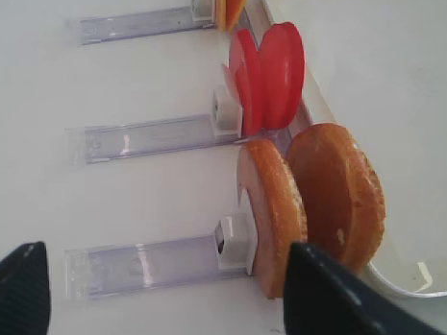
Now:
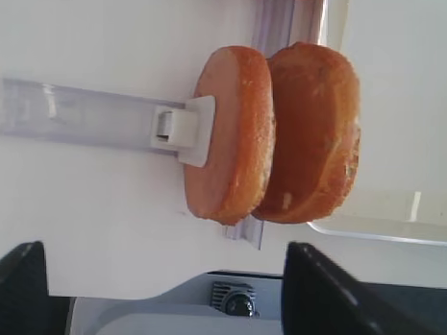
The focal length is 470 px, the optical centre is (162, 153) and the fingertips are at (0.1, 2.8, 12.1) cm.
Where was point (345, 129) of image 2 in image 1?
[348, 152]
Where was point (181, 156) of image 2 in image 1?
[247, 265]
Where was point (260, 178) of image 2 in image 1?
[292, 202]
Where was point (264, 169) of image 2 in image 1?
[294, 195]
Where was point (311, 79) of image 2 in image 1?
[312, 144]
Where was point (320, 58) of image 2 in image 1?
[312, 130]
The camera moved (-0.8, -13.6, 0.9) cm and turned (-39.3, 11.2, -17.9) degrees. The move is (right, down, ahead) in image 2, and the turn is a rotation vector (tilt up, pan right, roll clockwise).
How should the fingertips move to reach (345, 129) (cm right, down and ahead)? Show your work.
Same point in image 1: (348, 152)
Lens distortion: small
With the camera's turn undone = (348, 152) rotated by (39.3, -11.2, 17.9) degrees = (323, -152)
Shift in y = -152 - 129 = -281 px
Pixels from centre = -152 - 153 = -305 px
Depth = (focal length * move down - pixels from centre * move ahead) / shift = (470 * (-13.6) - (-305) * 0.9) / (-281) = (-6392 - (-274.5)) / (-281) = -6117.5 / (-281) = 21.8 cm
Right of the camera = (x - centre x) * depth / focal length = (345 - 162) * 21.8 / 470 = 8.5 cm
Down from the camera = (y - centre y) * depth / focal length = (129 - 153) * 21.8 / 470 = -1.1 cm
Offset = (right, down, depth) - fingertips = (8.5, -1.1, 21.8) - (0.1, 2.8, 12.1) = (8.4, -3.9, 9.7) cm
Between the fingers? no
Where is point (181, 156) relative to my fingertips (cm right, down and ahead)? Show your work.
Same point in image 1: (247, 265)
Lens distortion: small
With the camera's turn undone = (247, 265) rotated by (39.3, -11.2, 17.9) degrees = (168, -62)
Shift in y = -62 - 156 = -218 px
Pixels from centre = -62 - 153 = -215 px
Depth = (focal length * move down - pixels from centre * move ahead) / shift = (470 * (-13.6) - (-215) * 0.9) / (-218) = (-6392 - (-193.5)) / (-218) = -6198.5 / (-218) = 28.4 cm
Right of the camera = (x - centre x) * depth / focal length = (181 - 162) * 28.4 / 470 = 1.1 cm
Down from the camera = (y - centre y) * depth / focal length = (156 - 153) * 28.4 / 470 = 0.2 cm
Offset = (right, down, depth) - fingertips = (1.1, 0.2, 28.4) - (0.1, 2.8, 12.1) = (1.0, -2.6, 16.3) cm
Between the fingers? no
